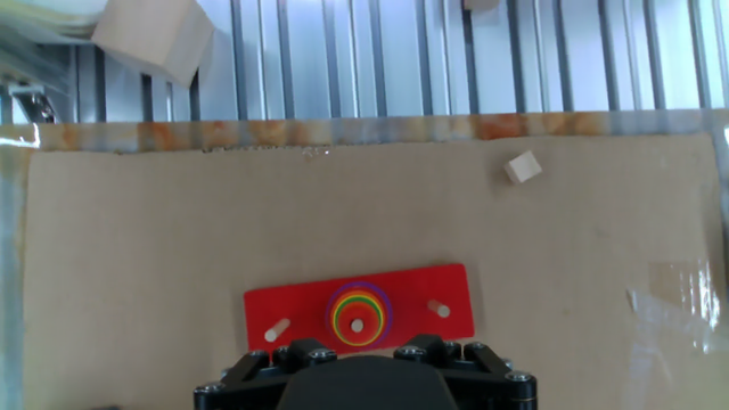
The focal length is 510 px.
dist the spot at (93, 115) to the red block near (346, 328) (cm) = 28.8
the red block near (346, 328) depth (from camera) (cm) = 36.3
depth to the spot at (595, 21) (cm) = 45.5
range to the spot at (490, 267) (cm) = 43.0
line length the spot at (409, 246) to the spot at (490, 267) (cm) = 7.0
